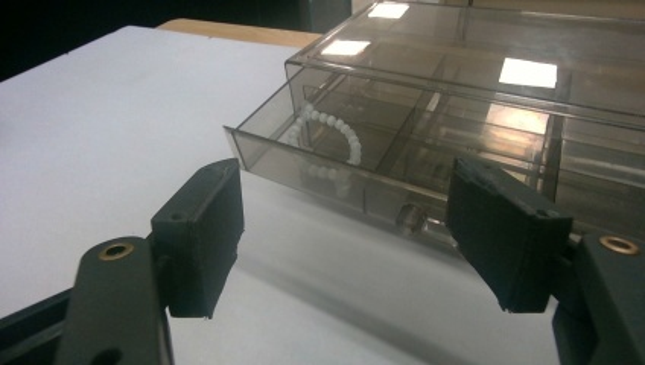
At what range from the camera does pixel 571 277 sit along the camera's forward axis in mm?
67

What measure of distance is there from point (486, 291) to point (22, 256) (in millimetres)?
325

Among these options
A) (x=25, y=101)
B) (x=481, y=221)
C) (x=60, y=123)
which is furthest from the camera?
(x=25, y=101)

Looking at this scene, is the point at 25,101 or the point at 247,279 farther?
the point at 25,101

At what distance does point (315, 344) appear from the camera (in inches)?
7.24

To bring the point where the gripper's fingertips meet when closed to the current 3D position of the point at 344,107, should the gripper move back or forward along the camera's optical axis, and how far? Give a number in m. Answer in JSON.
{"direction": "forward", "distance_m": 0.096}

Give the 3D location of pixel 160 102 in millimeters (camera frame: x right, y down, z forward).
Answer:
(-194, -95, 395)

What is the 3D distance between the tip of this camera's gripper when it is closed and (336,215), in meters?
0.137

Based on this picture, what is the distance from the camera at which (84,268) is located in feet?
0.202

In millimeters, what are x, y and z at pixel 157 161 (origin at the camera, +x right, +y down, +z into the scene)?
(-156, -19, 313)

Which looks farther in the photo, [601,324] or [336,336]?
[336,336]

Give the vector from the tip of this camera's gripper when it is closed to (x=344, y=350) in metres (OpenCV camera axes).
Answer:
(0.004, 0.086, 0.068)

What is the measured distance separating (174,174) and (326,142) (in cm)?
16.4

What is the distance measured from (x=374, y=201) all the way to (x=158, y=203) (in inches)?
8.00

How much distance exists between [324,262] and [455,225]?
0.442ft

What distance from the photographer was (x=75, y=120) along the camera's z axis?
381mm

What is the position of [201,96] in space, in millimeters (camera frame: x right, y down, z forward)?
(-145, -103, 397)

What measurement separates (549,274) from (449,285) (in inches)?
5.50

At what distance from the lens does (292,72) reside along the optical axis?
0.666ft

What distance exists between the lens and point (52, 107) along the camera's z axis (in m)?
0.410

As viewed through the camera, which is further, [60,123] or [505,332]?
[60,123]

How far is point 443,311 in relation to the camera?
7.53 inches

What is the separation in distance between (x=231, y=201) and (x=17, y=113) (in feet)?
1.569

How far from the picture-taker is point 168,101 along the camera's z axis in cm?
39.6

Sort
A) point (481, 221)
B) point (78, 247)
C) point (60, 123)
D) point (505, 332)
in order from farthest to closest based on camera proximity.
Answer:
point (60, 123)
point (78, 247)
point (505, 332)
point (481, 221)

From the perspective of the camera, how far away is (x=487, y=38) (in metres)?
0.218

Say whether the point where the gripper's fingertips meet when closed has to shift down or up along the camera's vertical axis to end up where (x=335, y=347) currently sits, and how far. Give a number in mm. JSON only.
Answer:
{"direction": "down", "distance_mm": 85}
